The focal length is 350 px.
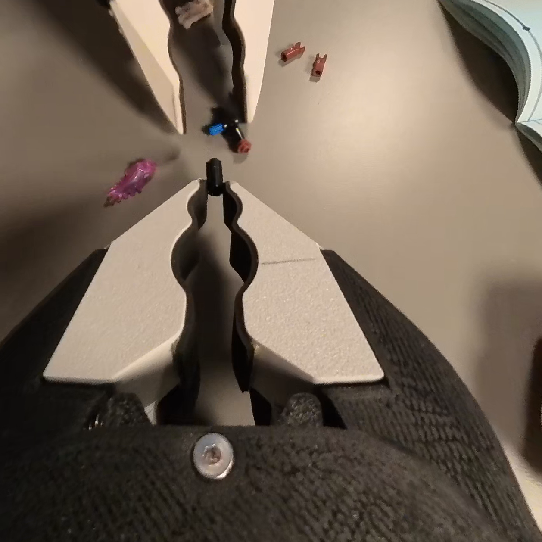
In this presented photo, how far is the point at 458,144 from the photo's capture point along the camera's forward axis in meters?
0.184

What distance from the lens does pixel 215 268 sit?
158mm

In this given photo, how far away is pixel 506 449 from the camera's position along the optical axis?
15.2 cm

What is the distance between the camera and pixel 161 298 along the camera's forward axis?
80 millimetres

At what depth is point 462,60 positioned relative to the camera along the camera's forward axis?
0.198 meters

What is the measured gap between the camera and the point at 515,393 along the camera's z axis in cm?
15.7

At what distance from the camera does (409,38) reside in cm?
20.0

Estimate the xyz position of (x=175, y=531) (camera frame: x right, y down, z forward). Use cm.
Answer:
(-1.3, 3.1, 4.8)

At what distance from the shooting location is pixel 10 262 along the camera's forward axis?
0.489 feet

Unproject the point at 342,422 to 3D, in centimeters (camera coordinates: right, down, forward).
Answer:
(1.1, 2.4, 6.6)

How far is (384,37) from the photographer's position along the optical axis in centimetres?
20.0

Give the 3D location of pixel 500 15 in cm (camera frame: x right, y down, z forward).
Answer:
(11.5, -13.3, 17.9)

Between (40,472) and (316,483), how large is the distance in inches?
1.51
